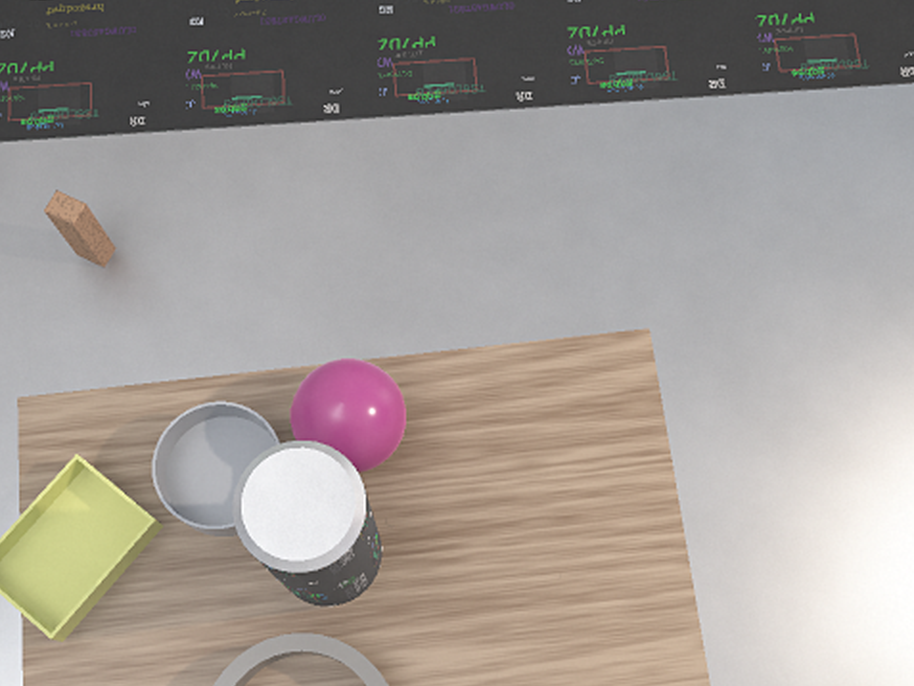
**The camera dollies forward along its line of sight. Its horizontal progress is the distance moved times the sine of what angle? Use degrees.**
18

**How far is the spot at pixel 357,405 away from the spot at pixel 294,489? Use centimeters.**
9.8

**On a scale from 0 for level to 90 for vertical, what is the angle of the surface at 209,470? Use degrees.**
0

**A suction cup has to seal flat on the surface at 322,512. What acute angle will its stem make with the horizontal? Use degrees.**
90

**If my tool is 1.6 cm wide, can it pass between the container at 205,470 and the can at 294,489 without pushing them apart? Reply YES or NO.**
NO

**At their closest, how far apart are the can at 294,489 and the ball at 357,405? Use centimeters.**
1.0

